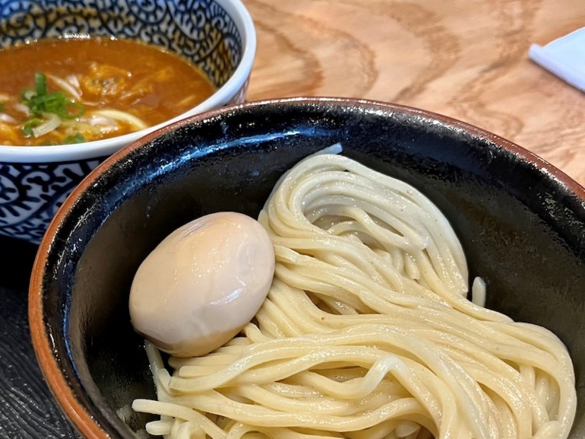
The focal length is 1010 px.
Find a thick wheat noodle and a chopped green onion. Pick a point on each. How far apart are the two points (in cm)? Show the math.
Thick wheat noodle: pixel (367, 371), depth ≈ 34.3 cm
Chopped green onion: pixel (50, 101), depth ≈ 44.4 cm
Gap in the image plane ≈ 16.6 cm
Depth gap = 44.4 - 34.3 = 10.1 cm
Total distance = sqrt(gap in the image plane^2 + depth gap^2) = sqrt(16.6^2 + 10.1^2) = 19.4 cm
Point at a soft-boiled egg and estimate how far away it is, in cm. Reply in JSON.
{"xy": [203, 283], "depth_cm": 33.8}
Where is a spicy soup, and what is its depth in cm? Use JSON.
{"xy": [64, 92], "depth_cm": 45.6}
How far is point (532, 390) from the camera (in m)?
0.33
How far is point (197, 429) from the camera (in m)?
0.33
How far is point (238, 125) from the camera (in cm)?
36.9
